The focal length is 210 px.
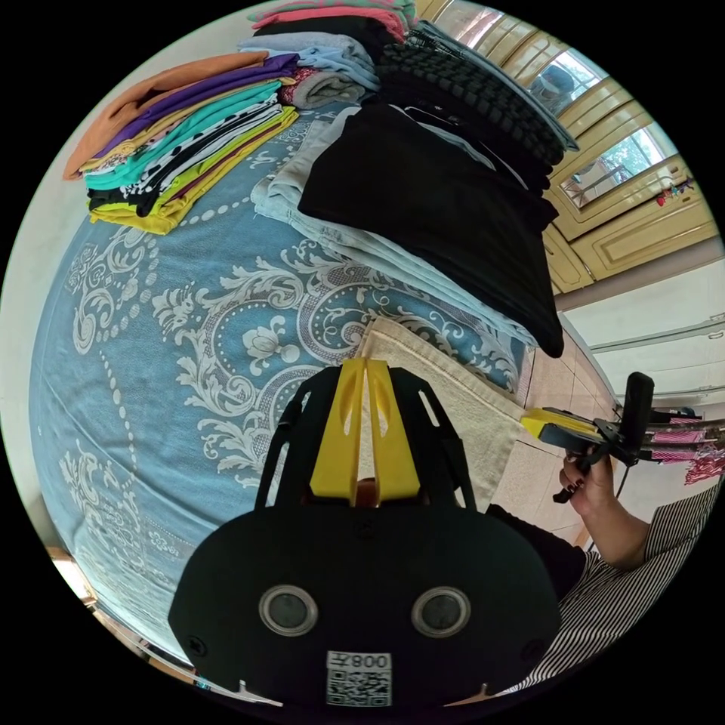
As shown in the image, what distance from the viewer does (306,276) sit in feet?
0.919

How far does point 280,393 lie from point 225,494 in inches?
7.06

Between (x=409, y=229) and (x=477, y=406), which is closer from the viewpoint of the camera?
(x=409, y=229)

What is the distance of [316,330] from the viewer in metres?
0.280

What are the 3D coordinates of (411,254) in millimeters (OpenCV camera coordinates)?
(64, -163, 268)

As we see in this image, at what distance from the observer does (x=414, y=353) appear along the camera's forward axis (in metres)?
0.304

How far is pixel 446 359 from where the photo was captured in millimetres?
310

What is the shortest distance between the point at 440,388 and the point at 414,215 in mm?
252

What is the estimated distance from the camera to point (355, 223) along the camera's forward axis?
0.733 feet

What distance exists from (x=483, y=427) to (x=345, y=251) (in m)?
0.363

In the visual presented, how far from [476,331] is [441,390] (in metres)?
0.123

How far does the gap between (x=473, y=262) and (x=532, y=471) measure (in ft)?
6.294

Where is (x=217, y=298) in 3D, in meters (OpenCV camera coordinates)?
(-0.216, -0.103, 0.250)

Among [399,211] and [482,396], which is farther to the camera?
[482,396]

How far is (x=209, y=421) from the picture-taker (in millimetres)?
239

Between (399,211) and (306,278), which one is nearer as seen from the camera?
(399,211)

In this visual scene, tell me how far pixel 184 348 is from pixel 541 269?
25.34 inches

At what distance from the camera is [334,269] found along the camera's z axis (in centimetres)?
28.9

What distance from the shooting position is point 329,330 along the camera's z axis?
284mm

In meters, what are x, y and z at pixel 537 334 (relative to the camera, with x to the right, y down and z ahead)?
(0.293, -0.060, 0.290)

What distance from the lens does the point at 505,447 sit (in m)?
0.333
